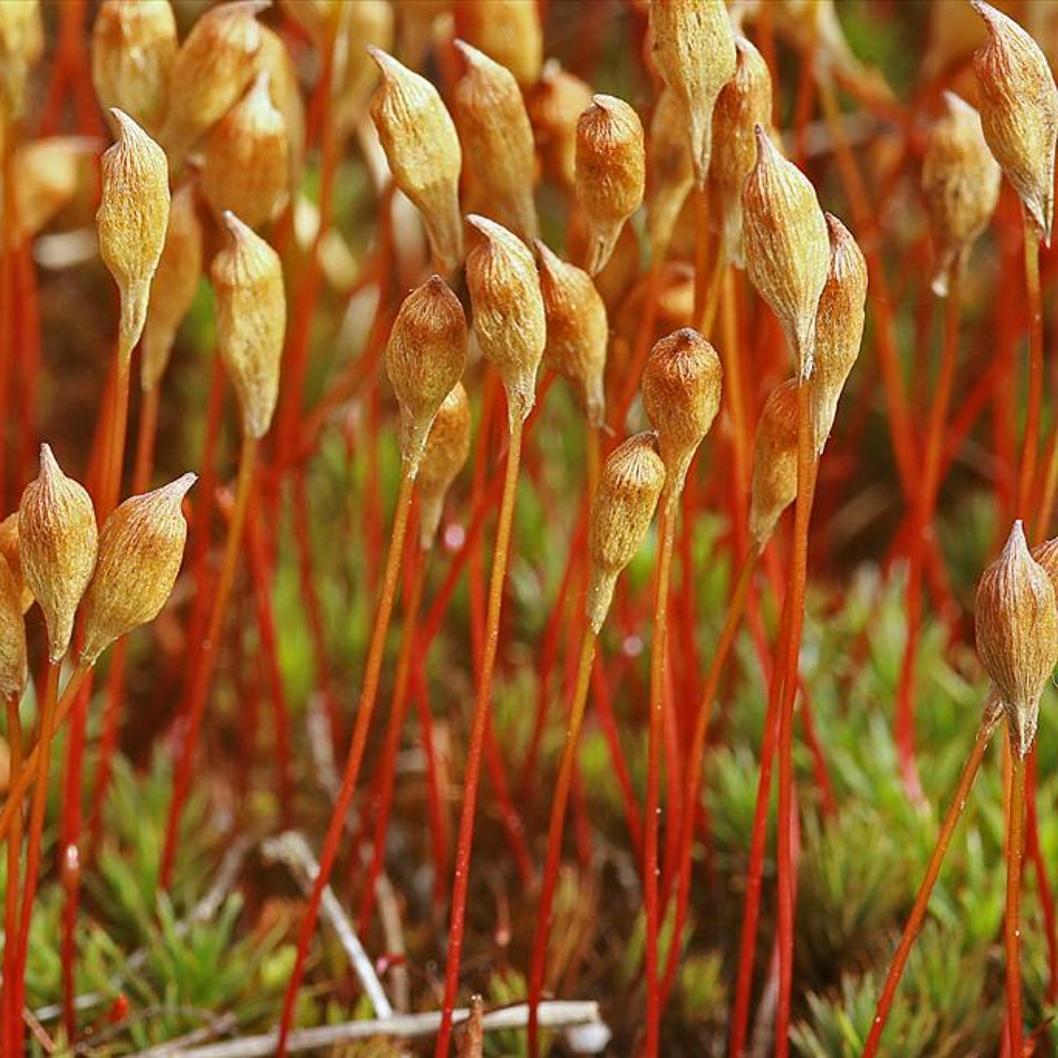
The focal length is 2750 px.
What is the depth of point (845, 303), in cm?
7.6
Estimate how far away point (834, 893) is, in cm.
9.2
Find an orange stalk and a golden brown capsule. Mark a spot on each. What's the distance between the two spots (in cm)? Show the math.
Orange stalk: at (209, 656), depth ≈ 8.9 cm
Golden brown capsule: at (784, 246), depth ≈ 7.5 cm
Gap across the image ≈ 2.0 cm
Depth gap = 8.9 − 7.5 = 1.4 cm
Straight-line distance = √(gap across the image² + depth gap²) = √(2.0² + 1.4²) = 2.4 cm
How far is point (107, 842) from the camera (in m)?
0.098
